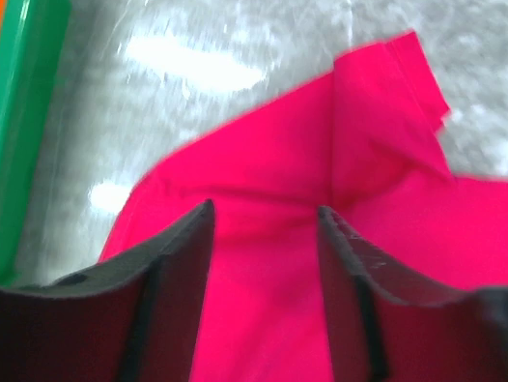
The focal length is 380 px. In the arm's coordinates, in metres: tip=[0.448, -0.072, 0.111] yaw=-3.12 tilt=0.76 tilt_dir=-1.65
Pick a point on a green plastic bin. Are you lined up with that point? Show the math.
Green plastic bin: at (37, 10)
Spot straight below the gripper: (258, 176)
Error right in the picture ≈ -0.100 m
Error up in the picture ≈ 0.084 m
Picture right, in the arm's axes = (cos(yaw), sin(yaw)) = (cos(-3.12), sin(-3.12)) = (-1.000, -0.022)
Picture up, in the arm's axes = (-sin(yaw), cos(yaw)) = (0.022, -1.000)
Move = error right × picture right + error up × picture up = -0.100 × (-1.000, -0.022) + 0.084 × (0.022, -1.000) = (0.102, -0.082) m
Goal = tip + move = (0.448, -0.072) + (0.102, -0.082) = (0.550, -0.154) m
Distance to move = √(0.102² + (-0.082)²) = 0.131 m
Lined up (within 0.02 m)? 0.131 ≥ 0.02, so no
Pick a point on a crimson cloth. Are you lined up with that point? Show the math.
Crimson cloth: at (349, 143)
Spot straight below the gripper: (258, 176)
Error right in the picture ≈ 0.055 m
Error up in the picture ≈ 0.023 m
Picture right, in the arm's axes = (cos(yaw), sin(yaw)) = (cos(-3.12), sin(-3.12)) = (-1.000, -0.022)
Picture up, in the arm's axes = (-sin(yaw), cos(yaw)) = (0.022, -1.000)
Move = error right × picture right + error up × picture up = 0.055 × (-1.000, -0.022) + 0.023 × (0.022, -1.000) = (-0.054, -0.024) m
Goal = tip + move = (0.448, -0.072) + (-0.054, -0.024) = (0.394, -0.096) m
Distance to move = √((-0.054)² + (-0.024)²) = 0.059 m
Lined up (within 0.02 m)? 0.059 ≥ 0.02, so no
